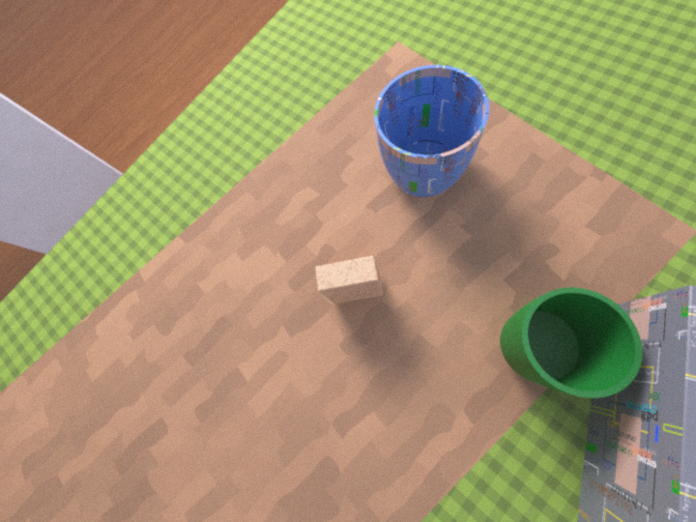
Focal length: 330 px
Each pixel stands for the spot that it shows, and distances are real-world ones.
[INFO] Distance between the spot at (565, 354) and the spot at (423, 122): 24.4 centimeters
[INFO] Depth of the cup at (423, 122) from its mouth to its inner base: 8.3 centimeters
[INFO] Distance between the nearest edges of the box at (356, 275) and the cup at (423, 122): 7.8 centimeters
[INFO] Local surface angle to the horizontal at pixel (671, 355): 90°
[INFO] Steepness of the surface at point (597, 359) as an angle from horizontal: 86°
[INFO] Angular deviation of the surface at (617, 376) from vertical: 1°
